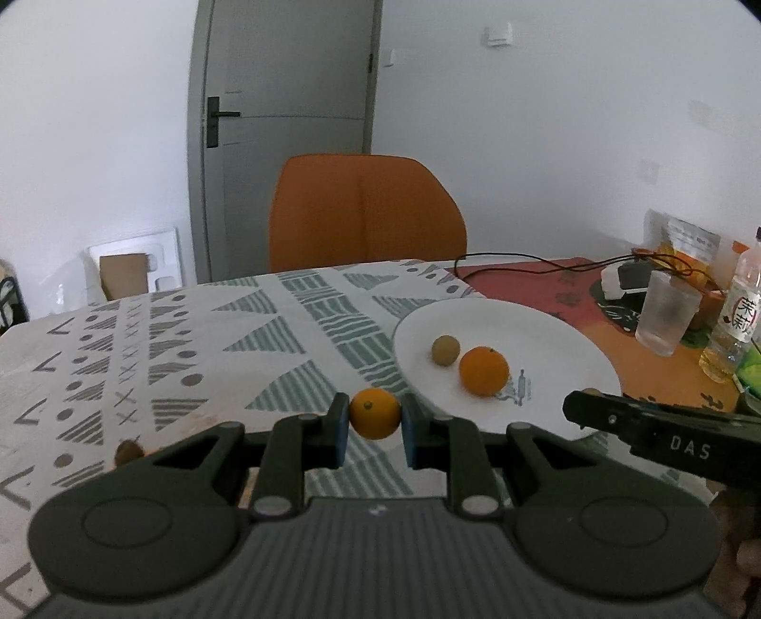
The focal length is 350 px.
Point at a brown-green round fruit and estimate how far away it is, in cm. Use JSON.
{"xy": [446, 350], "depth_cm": 31.0}
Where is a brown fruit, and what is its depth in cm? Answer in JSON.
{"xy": [126, 451], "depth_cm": 17.7}
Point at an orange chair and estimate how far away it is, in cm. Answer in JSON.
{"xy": [364, 210], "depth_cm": 79.0}
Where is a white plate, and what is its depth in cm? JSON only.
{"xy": [561, 334], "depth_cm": 33.1}
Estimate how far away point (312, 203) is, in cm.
69.1
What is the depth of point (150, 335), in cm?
32.0
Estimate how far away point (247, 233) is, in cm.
155.7
